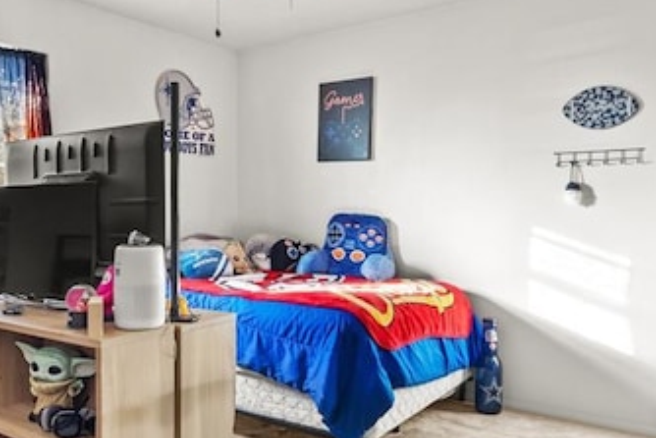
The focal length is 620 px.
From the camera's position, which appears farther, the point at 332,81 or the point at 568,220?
the point at 332,81

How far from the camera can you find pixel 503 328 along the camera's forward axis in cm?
389

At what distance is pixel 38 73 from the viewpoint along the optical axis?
3.52m

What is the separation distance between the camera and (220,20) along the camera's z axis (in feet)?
14.2

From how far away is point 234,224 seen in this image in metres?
5.08

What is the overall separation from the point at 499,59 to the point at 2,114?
2.97 m

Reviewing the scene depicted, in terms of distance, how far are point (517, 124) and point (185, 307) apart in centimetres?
263

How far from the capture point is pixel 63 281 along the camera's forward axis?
2.15m

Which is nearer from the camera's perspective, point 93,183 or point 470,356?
point 93,183

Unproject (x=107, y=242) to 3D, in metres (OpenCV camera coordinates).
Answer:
(-0.78, 0.08, 2.10)

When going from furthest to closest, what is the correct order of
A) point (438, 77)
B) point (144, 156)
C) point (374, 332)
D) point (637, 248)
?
point (438, 77) → point (637, 248) → point (374, 332) → point (144, 156)

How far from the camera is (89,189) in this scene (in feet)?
6.88

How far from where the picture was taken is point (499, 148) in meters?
3.94

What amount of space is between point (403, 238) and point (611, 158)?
1.35 meters

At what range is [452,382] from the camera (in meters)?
3.59

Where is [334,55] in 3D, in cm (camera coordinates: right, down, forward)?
(3, -119, 459)

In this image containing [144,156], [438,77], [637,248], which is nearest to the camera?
[144,156]

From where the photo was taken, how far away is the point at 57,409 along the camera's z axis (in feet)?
6.31

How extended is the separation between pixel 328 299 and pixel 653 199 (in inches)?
73.3

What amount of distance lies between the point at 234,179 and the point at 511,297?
7.80ft

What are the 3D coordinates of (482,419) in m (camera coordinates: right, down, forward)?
(0.87, 1.15, 3.61)

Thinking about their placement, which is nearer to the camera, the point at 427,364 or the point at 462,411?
the point at 427,364

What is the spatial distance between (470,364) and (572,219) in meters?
1.02
